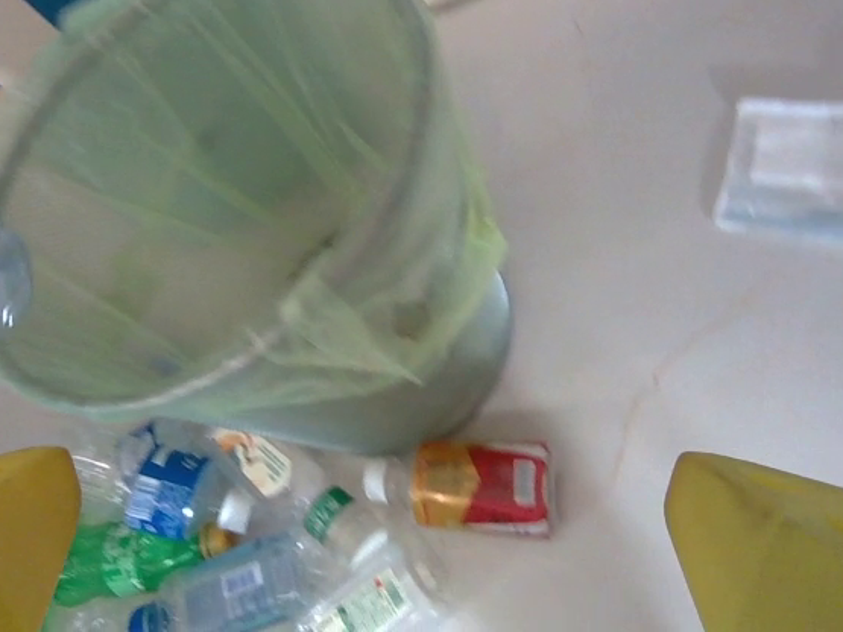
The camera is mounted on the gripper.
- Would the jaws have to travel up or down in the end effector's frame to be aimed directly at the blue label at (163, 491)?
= down
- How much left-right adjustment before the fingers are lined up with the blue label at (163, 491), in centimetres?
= left: 15.1
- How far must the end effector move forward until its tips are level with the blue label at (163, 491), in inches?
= 9.6
